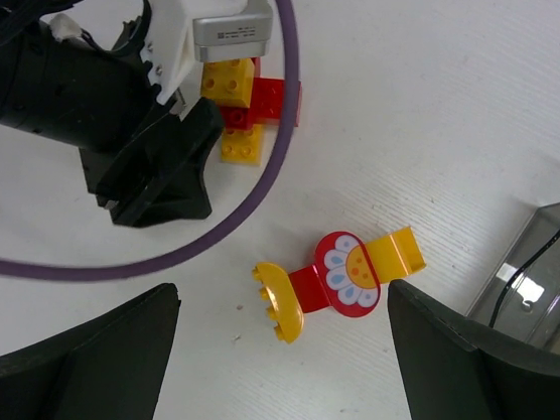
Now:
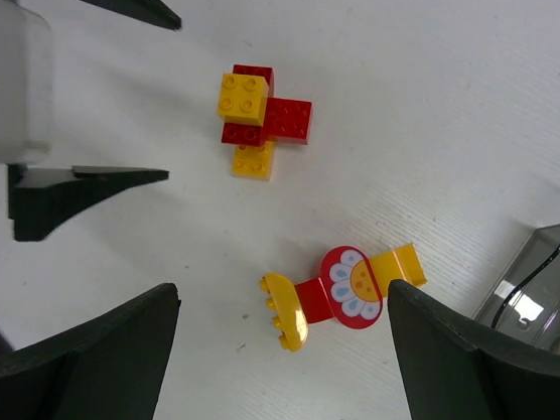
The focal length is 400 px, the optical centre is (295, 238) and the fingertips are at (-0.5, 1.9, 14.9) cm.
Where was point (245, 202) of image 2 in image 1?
[235, 189]
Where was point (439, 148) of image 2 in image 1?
[436, 126]
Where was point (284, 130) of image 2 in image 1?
[272, 111]
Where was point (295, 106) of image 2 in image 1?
[283, 85]
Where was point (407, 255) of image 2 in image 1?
[405, 239]
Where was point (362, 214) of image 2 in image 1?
[357, 197]
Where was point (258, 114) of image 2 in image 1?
[243, 95]
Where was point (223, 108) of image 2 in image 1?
[206, 89]
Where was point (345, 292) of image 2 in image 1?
[341, 279]
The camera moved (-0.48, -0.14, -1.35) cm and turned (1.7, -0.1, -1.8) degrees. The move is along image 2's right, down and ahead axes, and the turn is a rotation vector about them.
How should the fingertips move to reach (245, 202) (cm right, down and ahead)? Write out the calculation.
In image 1: (235, 189)
Lens distortion: small
Corrected for the turn = (235, 189) rotated by (-1.7, 0.1, 1.8) degrees = (237, 199)
Parallax in x = 237 - 245 = -8 px, too small to triangulate
Estimated depth ≈ 36.2 cm
Right of the camera = (x - centre x) * depth / focal length = (245 - 295) * 36.2 / 400 = -4.5 cm
Down from the camera = (y - centre y) * depth / focal length = (202 - 238) * 36.2 / 400 = -3.3 cm
From the fingertips = (right, down, depth) - fingertips = (-4.5, -3.3, 36.2) - (-0.5, 1.9, 14.9) = (-4.0, -5.2, 21.3) cm
Between the fingers? no
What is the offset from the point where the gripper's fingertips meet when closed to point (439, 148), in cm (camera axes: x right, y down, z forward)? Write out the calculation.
In image 1: (436, 126)
Lens distortion: small
Corrected for the turn = (436, 126) rotated by (-1.7, 0.1, 1.8) degrees = (439, 143)
Parallax in y = 143 - 148 = -5 px, too small to triangulate
Estimated depth ≈ 34.9 cm
Right of the camera = (x - centre x) * depth / focal length = (439 - 295) * 34.9 / 400 = 12.6 cm
Down from the camera = (y - centre y) * depth / focal length = (148 - 238) * 34.9 / 400 = -7.9 cm
From the fingertips = (right, down, depth) - fingertips = (12.6, -7.9, 34.9) - (-0.5, 1.9, 14.9) = (13.1, -9.8, 20.0) cm
Between the fingers? no
